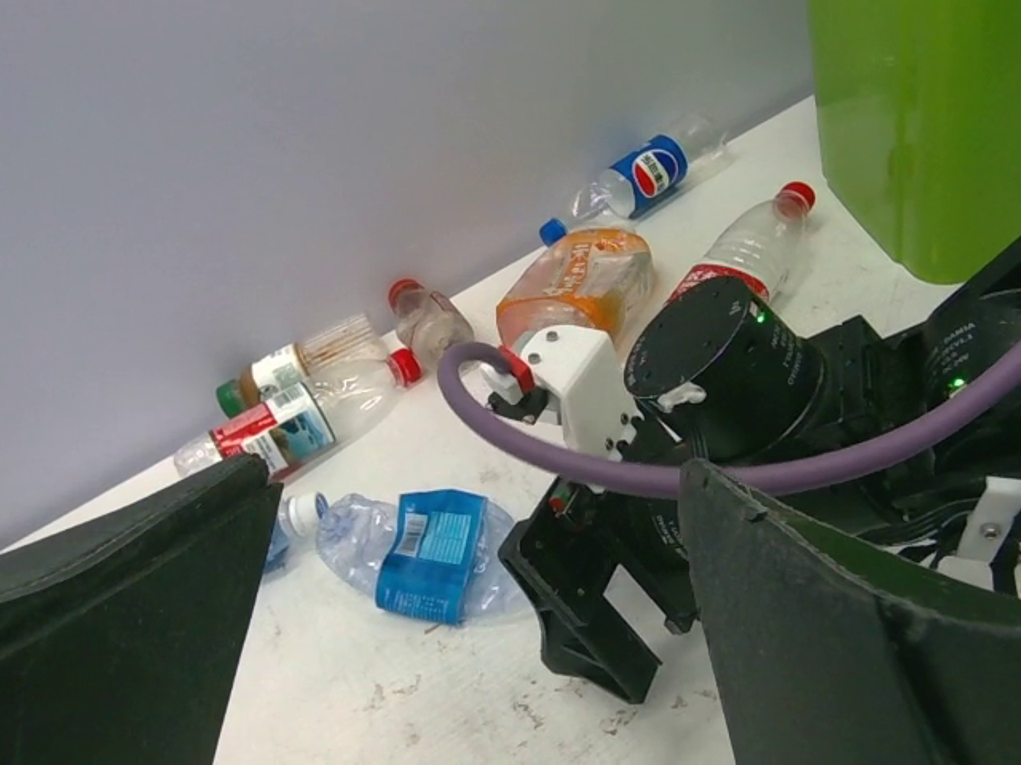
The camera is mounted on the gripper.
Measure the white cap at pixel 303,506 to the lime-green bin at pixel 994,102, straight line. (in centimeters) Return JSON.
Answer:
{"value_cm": 54.5}
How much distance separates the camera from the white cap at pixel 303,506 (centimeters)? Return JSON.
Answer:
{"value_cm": 53.1}
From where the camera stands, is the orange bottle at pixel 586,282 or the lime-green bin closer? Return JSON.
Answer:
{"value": "lime-green bin"}
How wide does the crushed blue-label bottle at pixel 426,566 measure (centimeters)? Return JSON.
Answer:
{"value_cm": 5.7}
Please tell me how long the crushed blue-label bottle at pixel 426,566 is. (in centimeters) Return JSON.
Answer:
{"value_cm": 8.7}
